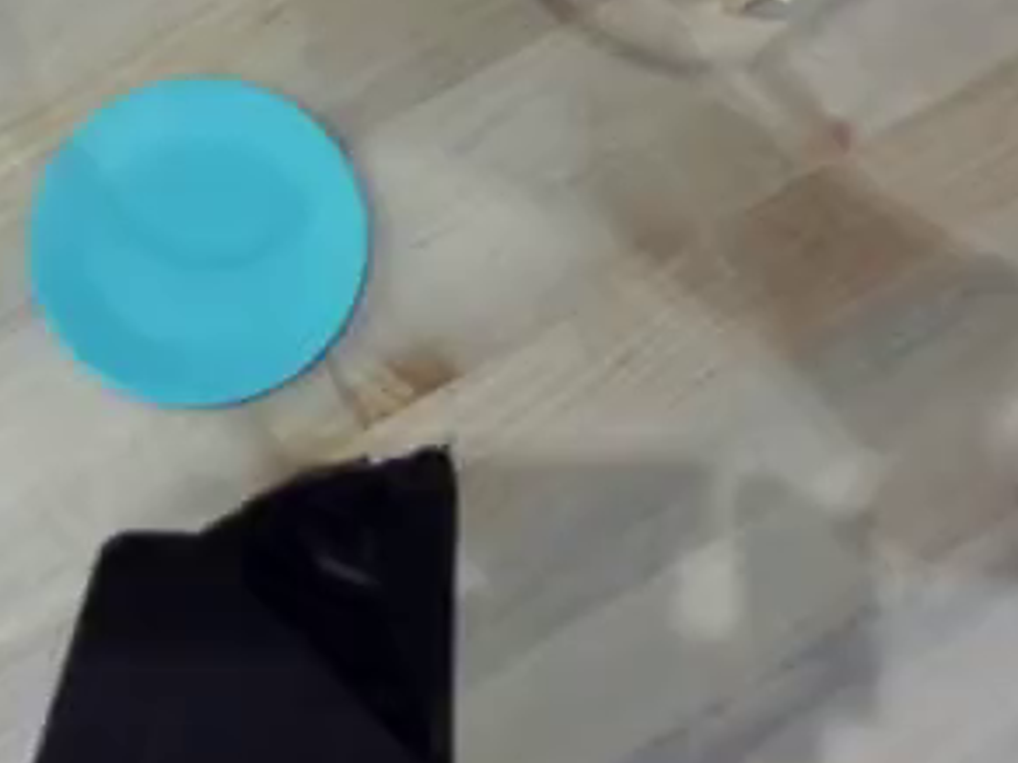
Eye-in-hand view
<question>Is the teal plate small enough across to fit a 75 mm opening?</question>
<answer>no</answer>
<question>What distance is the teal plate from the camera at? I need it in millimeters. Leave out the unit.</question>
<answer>437</answer>
